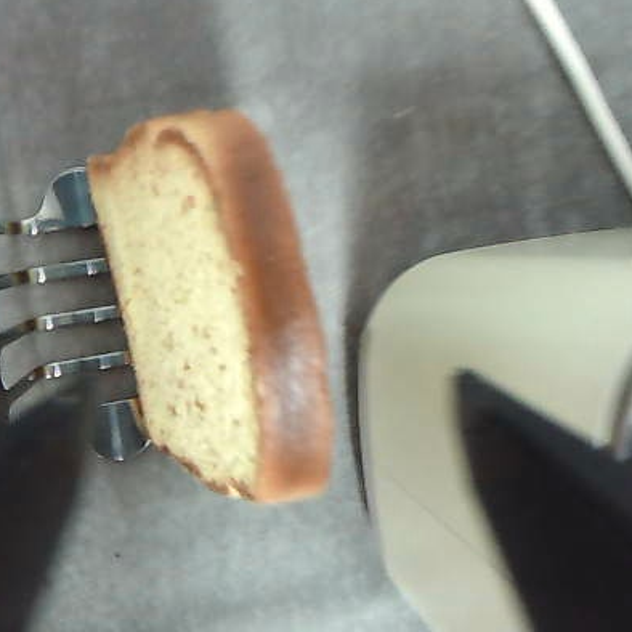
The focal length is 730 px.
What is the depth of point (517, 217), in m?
0.335
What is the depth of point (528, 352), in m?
0.177
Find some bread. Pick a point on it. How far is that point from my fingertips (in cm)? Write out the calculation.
Where the fingertips would meet: pixel (276, 395), depth ≈ 13.3 cm
Bread: pixel (220, 318), depth ≈ 17.9 cm
Forward = object depth − fingertip depth = 17.9 − 13.3 = 4.6 cm
Right of the fingertips ≈ -1.4 cm
Down from the fingertips ≈ -1.0 cm
Distance = √(forward² + right² + down²) = √(4.6² + (-1.4)² + (-1.0)²) = 4.9 cm
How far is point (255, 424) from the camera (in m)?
0.168
